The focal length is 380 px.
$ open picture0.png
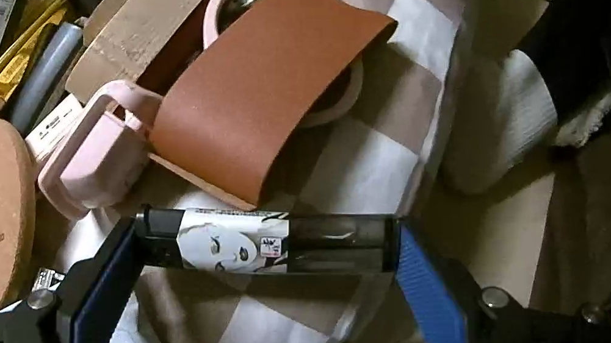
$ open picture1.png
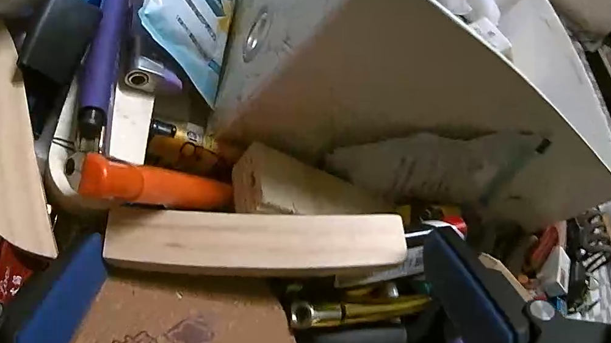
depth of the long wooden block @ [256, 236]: 0.109 meters
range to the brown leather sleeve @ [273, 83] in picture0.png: 0.123 meters
